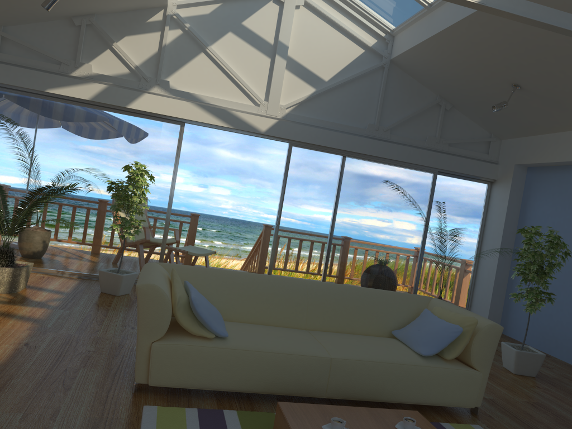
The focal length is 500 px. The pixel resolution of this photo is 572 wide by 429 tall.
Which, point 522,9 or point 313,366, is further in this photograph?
point 313,366

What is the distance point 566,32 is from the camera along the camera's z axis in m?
2.33

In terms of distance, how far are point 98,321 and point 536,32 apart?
454 cm

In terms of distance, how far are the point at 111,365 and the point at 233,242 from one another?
9441mm

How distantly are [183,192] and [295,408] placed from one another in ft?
33.6

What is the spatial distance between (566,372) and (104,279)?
4.77m

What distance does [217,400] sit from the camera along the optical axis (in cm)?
294

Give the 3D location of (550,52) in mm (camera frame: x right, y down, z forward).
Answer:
(2426, -1483, 4543)

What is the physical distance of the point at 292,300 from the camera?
12.0 ft

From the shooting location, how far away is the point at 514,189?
21.2 feet

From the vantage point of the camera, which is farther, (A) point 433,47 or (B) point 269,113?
(B) point 269,113

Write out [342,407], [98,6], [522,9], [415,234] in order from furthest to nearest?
[415,234] → [98,6] → [342,407] → [522,9]

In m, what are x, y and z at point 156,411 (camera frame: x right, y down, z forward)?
(-0.69, 1.05, 2.65)

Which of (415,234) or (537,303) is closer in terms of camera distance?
(537,303)

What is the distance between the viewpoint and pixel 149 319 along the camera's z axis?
2819 mm

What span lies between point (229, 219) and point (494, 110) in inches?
324

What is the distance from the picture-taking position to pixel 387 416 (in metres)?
2.58

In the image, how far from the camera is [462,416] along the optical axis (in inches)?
131

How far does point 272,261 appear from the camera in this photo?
20.1ft

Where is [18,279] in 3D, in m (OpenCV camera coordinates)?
(-2.47, 0.60, 4.58)

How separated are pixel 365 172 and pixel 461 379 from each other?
11.5 feet

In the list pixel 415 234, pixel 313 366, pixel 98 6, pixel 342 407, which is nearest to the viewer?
pixel 342 407

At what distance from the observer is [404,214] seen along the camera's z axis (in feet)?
21.4
